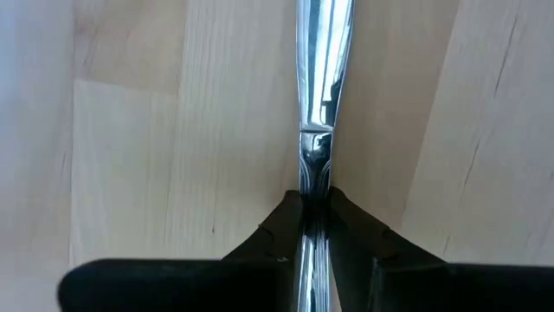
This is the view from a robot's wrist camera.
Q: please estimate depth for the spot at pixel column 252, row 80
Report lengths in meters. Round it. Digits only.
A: 0.09
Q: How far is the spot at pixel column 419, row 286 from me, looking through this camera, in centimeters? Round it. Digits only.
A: 4
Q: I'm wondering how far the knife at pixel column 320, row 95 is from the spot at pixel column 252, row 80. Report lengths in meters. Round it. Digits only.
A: 0.02
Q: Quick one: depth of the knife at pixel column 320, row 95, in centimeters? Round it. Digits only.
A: 8
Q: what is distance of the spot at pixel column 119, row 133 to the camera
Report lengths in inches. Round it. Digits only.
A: 4
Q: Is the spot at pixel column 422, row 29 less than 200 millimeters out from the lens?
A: yep
